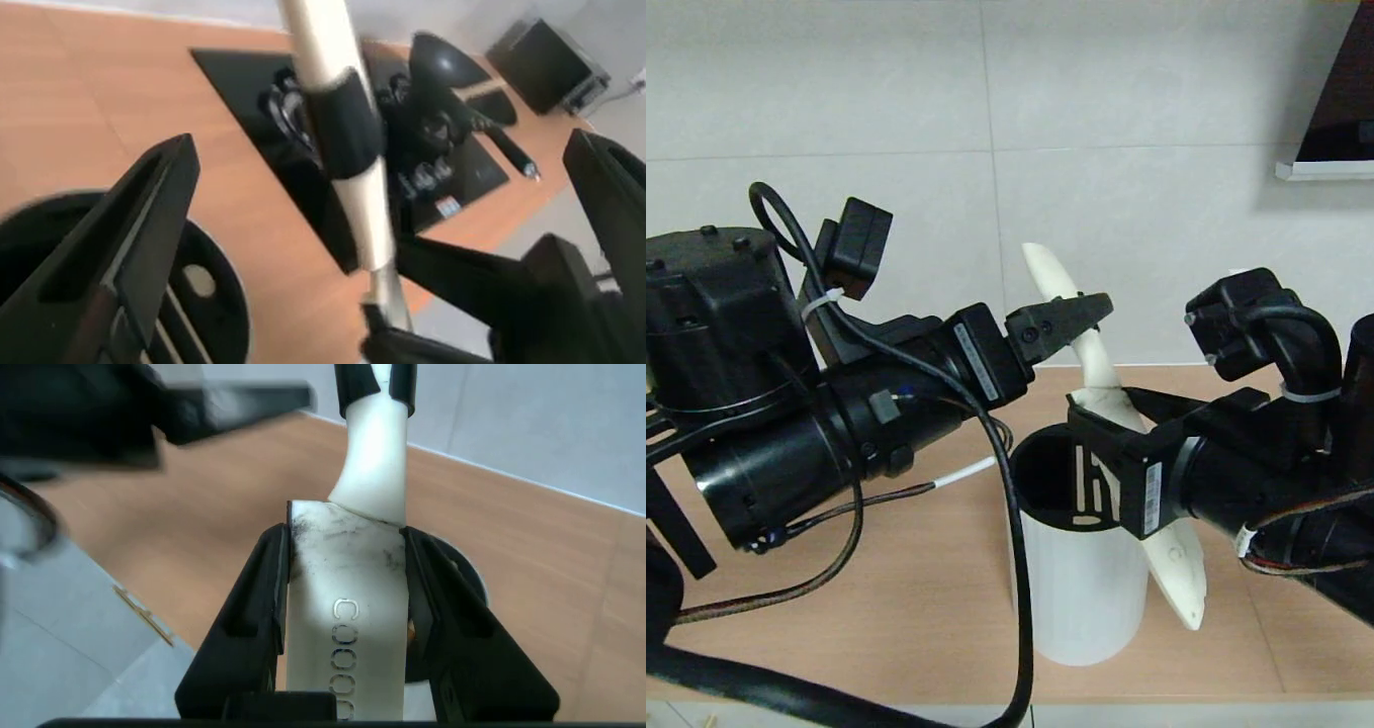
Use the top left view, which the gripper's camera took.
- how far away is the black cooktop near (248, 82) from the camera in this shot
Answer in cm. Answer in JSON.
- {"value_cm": 81.7}
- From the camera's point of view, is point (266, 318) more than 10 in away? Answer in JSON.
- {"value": true}
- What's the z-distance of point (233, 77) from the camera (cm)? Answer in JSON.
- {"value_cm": 80.2}
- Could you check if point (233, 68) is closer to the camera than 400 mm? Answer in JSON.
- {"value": false}
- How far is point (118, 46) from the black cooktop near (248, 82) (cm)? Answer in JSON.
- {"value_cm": 20.9}
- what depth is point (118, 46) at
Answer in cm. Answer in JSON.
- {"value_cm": 67.9}
